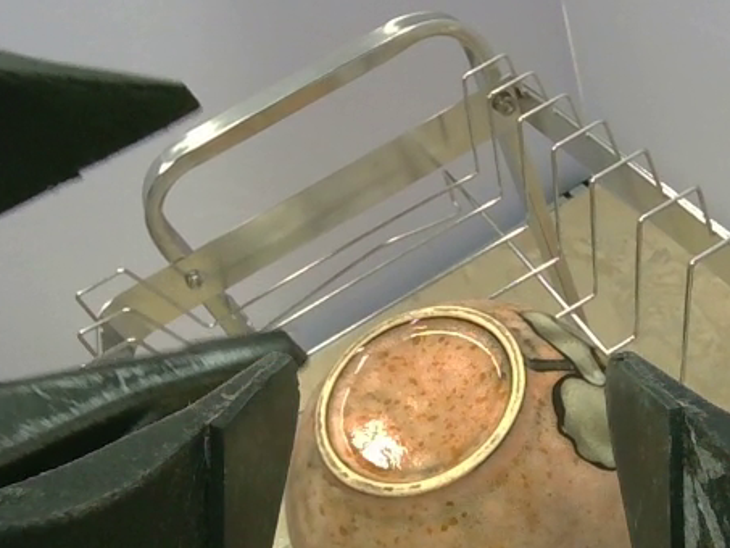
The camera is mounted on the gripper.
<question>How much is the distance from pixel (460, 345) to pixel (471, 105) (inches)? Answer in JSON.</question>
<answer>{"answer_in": 8.0}</answer>
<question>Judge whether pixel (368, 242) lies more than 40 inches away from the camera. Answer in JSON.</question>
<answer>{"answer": false}</answer>
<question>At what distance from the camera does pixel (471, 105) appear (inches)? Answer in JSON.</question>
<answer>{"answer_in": 14.9}</answer>
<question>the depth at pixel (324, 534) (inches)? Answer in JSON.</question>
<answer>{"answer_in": 7.8}</answer>
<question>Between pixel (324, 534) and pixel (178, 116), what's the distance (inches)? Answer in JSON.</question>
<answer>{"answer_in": 5.2}</answer>
